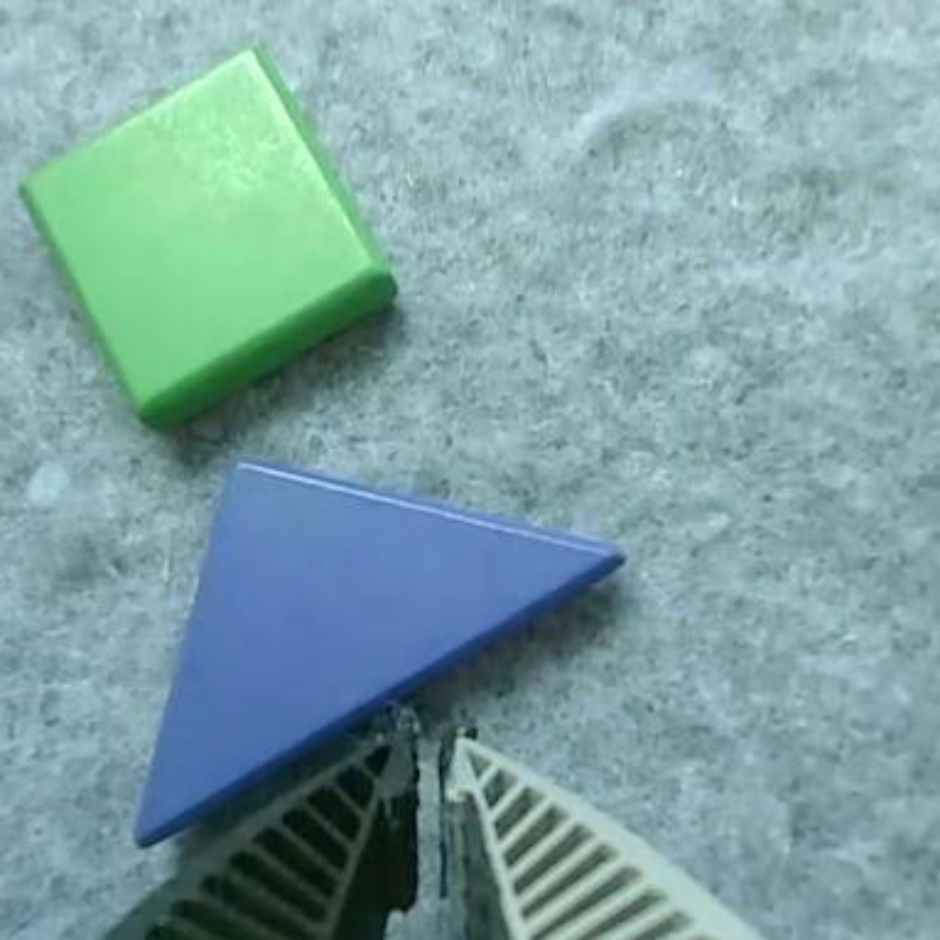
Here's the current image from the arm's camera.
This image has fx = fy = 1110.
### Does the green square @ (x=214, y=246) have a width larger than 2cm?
yep

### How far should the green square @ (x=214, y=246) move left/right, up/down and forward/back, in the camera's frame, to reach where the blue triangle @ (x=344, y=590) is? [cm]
1.6 to the right, then 4.1 down, then 0.6 back

